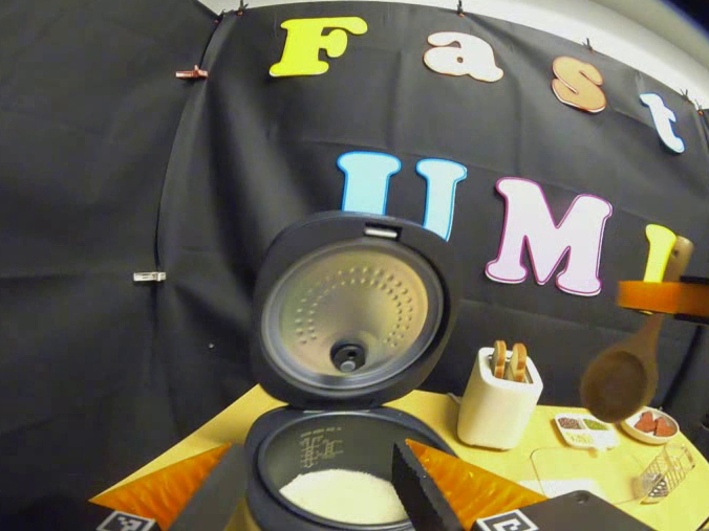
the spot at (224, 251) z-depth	905 millimetres
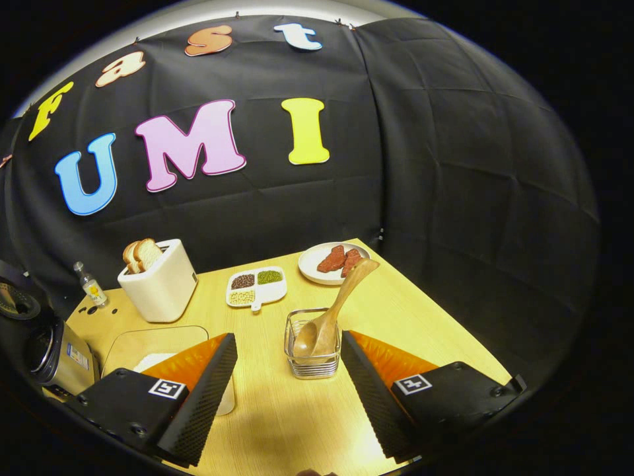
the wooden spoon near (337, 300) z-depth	275 millimetres
